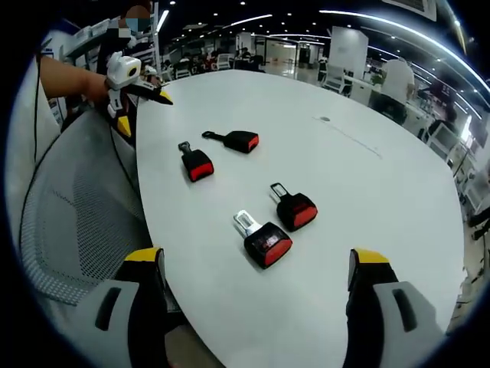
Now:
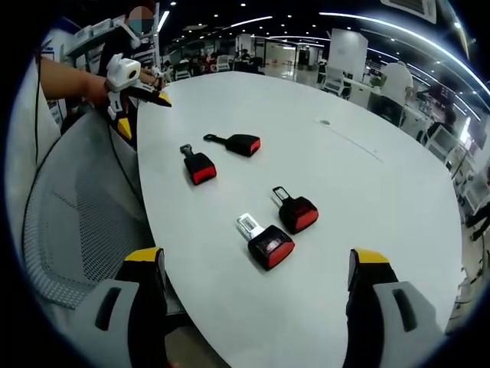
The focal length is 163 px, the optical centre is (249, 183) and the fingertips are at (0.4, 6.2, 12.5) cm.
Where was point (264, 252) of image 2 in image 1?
[261, 250]
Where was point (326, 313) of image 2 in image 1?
[325, 312]
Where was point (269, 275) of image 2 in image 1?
[266, 273]
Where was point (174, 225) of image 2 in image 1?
[171, 222]
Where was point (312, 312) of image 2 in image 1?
[311, 312]
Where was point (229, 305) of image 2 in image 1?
[225, 304]
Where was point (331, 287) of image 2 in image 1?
[330, 286]
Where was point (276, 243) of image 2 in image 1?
[272, 240]
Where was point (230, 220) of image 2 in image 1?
[227, 217]
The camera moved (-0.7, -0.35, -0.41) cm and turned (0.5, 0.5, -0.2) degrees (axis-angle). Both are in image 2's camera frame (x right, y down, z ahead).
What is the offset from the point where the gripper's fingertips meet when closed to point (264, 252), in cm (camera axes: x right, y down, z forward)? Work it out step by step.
Same point in image 1: (261, 250)
Lens distortion: small
Corrected for the turn = (261, 250) rotated by (-0.5, -0.5, 0.2) degrees = (259, 252)
Parallax in x = 259 - 264 = -5 px, too small to triangulate
Depth ≈ 19.8 cm
Right of the camera ≈ 2.0 cm
Down from the camera ≈ 8.9 cm
From the fingertips = (right, down, depth) - fingertips = (2.0, 8.9, 19.8) - (0.4, 6.2, 12.5) = (1.6, 2.7, 7.3) cm
Would the fingertips close on that exact spot? no
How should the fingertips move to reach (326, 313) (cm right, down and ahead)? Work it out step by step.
Same point in image 1: (325, 312)
Lens distortion: too large to triangulate
Depth ≈ 14.8 cm
Right of the camera ≈ 10.4 cm
Down from the camera ≈ 17.5 cm
From the fingertips = (right, down, depth) - fingertips = (10.4, 17.5, 14.8) - (0.4, 6.2, 12.5) = (10.0, 11.3, 2.3) cm
Would the fingertips close on that exact spot? no
